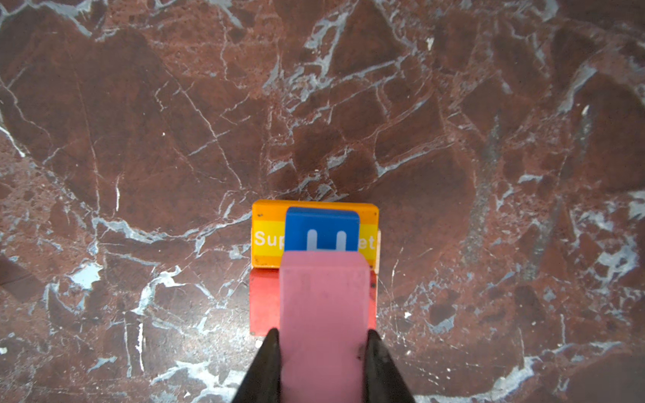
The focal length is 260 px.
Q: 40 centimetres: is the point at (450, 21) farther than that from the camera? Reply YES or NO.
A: NO.
